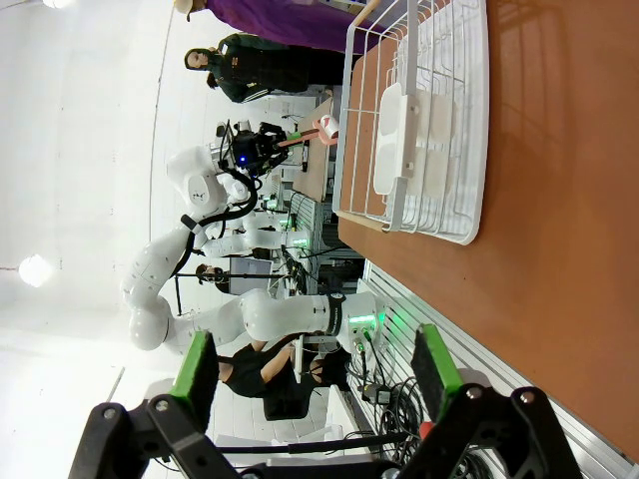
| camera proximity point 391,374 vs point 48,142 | point 391,374 |
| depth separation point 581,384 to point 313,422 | 2601 mm |
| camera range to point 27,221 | 3650 mm |
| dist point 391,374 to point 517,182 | 687 mm |
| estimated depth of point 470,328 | 521 mm |
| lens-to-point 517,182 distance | 430 mm |
